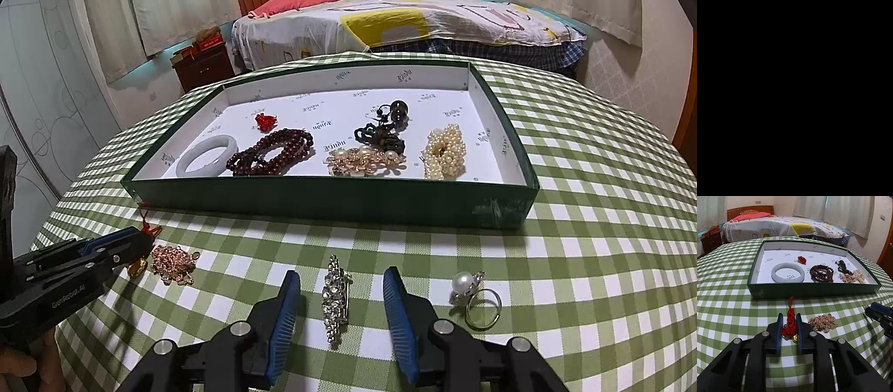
Query: what is distance of the surface at (816, 241) to the camera
Use mm.
Result: 478 mm.
Query: Could you check which is nearer to the camera, the red knotted charm near (790, 324) or the surface at (810, 248)?
Result: The red knotted charm near (790, 324).
Query: what depth is the surface at (840, 323) at
Use mm.
Result: 133 mm.
Query: what is distance of the surface at (787, 313) to the camera
Use mm.
Result: 136 mm.
Query: Who is nearer to the camera, the surface at (774, 236) or the surface at (724, 353)?
Result: The surface at (724, 353).
Query: Report the depth value at the surface at (731, 361). Use mm.
Result: 39 mm.
Query: The surface at (774, 236) to the red knotted charm near (790, 324), how far in mm?
Result: 614 mm.
